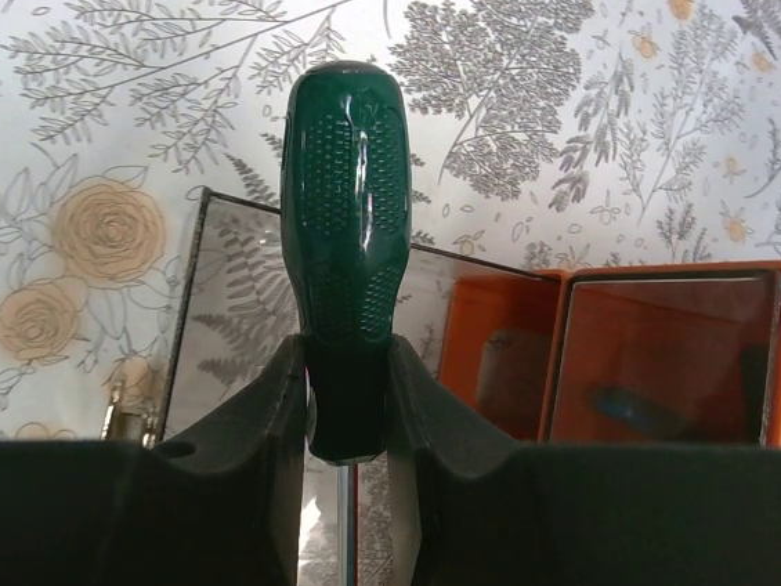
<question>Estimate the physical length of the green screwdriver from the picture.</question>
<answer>9.4 centimeters</answer>
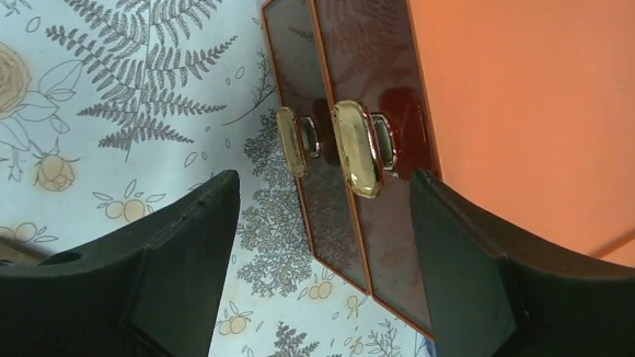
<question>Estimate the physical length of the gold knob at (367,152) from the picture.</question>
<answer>3.7 centimeters</answer>
